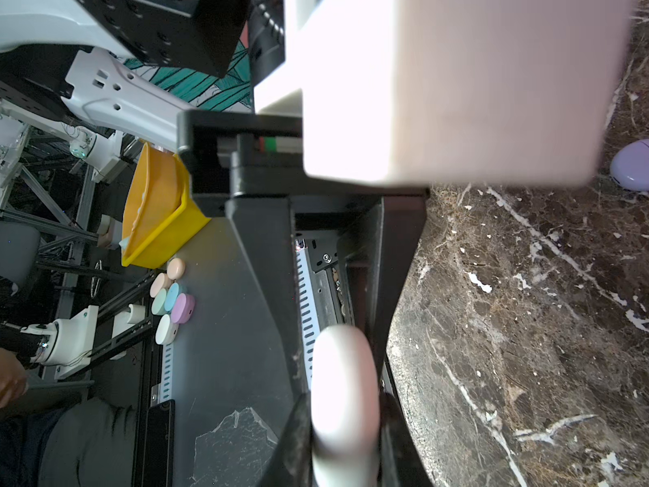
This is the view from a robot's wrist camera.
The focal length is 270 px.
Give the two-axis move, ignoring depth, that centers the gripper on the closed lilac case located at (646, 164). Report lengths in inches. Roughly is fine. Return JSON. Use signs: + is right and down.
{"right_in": 12, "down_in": -2}

